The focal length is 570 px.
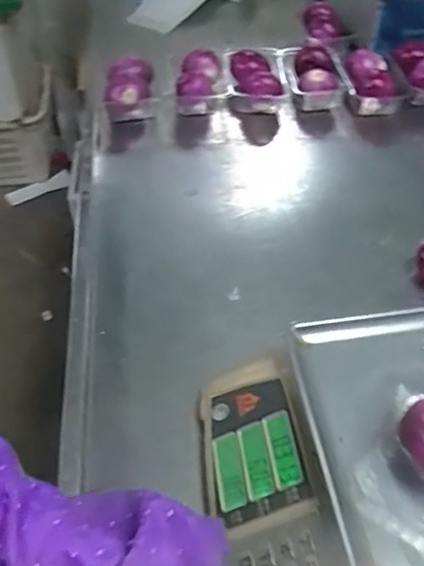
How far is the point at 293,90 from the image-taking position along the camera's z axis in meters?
1.02

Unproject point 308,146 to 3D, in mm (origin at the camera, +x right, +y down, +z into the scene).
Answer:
(174, -247, 1000)

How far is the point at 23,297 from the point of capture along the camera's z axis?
5.539 feet

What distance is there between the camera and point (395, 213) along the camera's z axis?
89.1cm

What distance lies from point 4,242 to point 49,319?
0.987 ft

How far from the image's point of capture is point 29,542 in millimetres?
335

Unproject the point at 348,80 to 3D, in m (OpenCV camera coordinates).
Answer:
(0.272, -0.403, 1.080)

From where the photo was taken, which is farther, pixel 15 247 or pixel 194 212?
pixel 15 247

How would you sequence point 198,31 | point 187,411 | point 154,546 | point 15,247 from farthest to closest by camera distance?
point 15,247
point 198,31
point 187,411
point 154,546

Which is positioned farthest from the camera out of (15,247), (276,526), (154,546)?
(15,247)

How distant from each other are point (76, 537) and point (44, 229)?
149.8cm

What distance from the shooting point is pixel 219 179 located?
3.006 ft

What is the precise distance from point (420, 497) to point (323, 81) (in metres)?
0.76

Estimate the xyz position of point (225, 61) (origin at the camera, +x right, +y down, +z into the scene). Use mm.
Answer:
(25, -429, 1060)

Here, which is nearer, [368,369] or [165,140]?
[368,369]

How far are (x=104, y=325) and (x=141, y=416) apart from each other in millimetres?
127

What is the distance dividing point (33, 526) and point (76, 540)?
2.5cm

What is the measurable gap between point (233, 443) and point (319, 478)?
0.335ft

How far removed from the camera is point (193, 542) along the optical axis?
33.7 centimetres

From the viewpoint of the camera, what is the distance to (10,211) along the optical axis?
5.917 feet

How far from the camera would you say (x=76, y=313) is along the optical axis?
711 millimetres

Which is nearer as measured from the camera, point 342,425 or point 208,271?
point 342,425

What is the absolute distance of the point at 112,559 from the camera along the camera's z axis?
1.106ft
